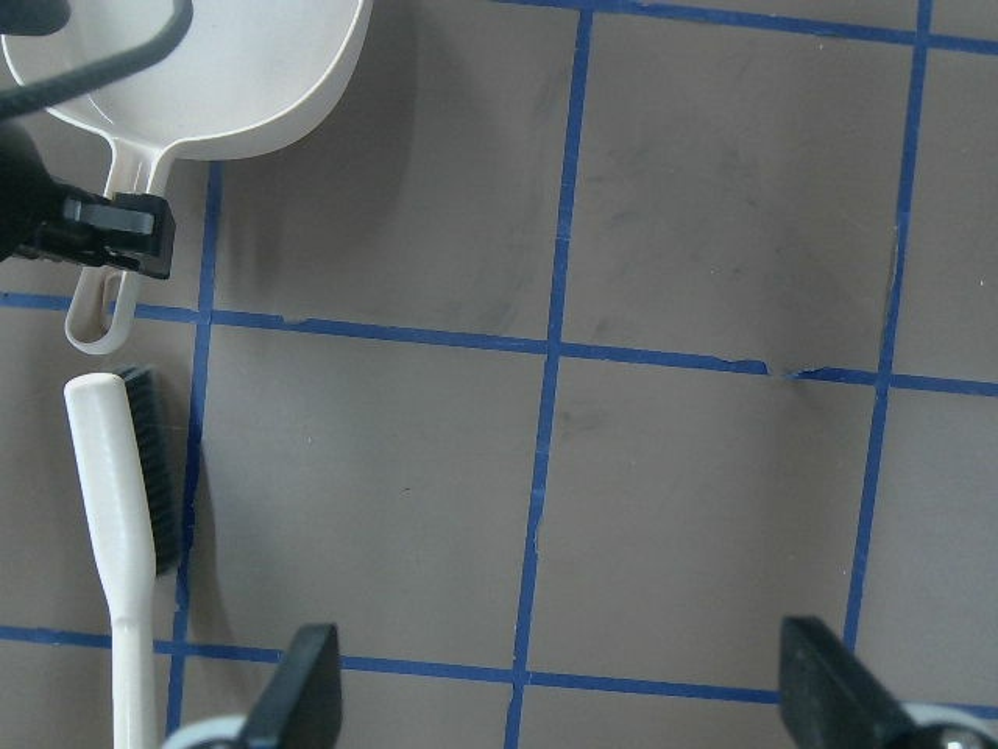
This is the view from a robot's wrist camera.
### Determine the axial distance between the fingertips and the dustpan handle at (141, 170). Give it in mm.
294 mm

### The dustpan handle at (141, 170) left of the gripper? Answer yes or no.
yes

